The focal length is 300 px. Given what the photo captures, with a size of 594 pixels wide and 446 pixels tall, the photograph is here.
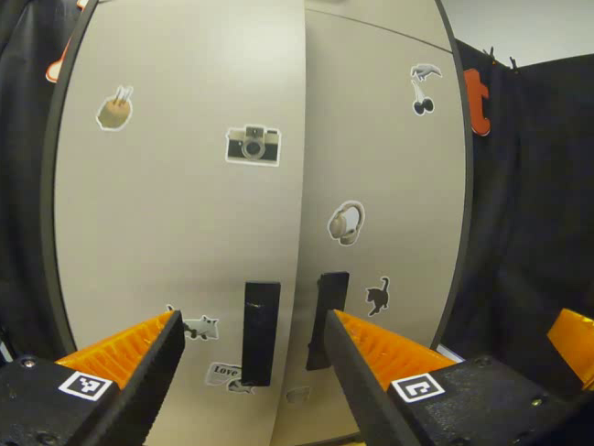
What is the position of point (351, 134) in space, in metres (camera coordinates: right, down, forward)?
(0.055, -0.097, 0.272)

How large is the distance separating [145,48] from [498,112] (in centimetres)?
102.2

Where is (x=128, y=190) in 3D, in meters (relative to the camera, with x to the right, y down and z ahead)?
(-0.127, -0.025, 0.194)

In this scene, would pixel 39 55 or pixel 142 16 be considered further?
pixel 39 55

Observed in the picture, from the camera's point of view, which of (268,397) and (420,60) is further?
(420,60)

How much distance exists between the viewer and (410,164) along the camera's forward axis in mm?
298

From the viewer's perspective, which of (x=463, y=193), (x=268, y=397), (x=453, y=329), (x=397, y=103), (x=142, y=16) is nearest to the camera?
(x=142, y=16)

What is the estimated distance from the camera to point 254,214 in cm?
21.7

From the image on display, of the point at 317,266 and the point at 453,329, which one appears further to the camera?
the point at 453,329

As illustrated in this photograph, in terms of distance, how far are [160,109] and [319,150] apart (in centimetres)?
14.8

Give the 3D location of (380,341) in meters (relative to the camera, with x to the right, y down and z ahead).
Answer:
(0.038, 0.060, 0.118)

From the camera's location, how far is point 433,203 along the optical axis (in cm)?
31.5

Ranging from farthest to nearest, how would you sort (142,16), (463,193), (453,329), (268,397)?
(453,329), (463,193), (268,397), (142,16)

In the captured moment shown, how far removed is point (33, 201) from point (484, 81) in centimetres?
132.2

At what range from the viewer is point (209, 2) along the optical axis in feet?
0.59

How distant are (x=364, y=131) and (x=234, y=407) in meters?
0.34

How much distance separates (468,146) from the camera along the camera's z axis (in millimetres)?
324

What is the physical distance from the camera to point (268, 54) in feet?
0.66

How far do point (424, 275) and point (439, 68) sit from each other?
0.962ft

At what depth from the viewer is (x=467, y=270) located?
2.516 ft

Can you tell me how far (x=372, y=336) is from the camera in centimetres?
12.3

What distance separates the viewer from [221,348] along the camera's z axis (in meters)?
0.23
